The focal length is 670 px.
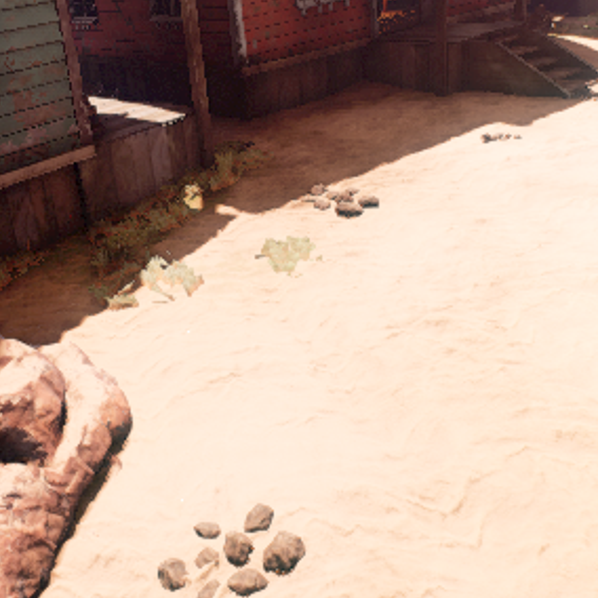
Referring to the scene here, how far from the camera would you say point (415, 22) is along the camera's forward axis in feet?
46.5

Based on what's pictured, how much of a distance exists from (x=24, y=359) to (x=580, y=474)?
336 centimetres

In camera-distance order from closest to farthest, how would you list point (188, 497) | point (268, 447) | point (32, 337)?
point (188, 497) < point (268, 447) < point (32, 337)

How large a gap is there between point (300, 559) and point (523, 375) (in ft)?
7.13

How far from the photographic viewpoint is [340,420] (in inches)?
186

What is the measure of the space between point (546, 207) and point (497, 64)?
206 inches

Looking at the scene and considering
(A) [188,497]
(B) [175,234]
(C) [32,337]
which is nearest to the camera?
(A) [188,497]

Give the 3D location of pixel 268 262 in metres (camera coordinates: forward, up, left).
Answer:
(6.61, 0.39, 0.34)

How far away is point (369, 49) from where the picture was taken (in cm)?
1287

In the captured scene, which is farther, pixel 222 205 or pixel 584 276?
pixel 222 205

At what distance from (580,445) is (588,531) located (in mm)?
702

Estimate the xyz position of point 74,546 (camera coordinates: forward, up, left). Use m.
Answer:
(3.80, -1.35, 1.27)

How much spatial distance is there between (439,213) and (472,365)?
268 cm

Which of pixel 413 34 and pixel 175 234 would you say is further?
pixel 413 34

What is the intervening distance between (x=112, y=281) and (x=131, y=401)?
207 centimetres

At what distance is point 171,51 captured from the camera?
12521 mm

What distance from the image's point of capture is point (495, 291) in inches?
240

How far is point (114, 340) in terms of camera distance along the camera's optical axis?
5.70 metres

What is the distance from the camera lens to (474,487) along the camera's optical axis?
4.22 meters

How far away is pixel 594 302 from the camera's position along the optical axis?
231 inches

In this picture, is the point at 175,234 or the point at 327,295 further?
the point at 175,234

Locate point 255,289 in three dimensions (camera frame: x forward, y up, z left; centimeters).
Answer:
(635, 12, 44)

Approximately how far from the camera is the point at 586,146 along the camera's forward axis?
8995 mm
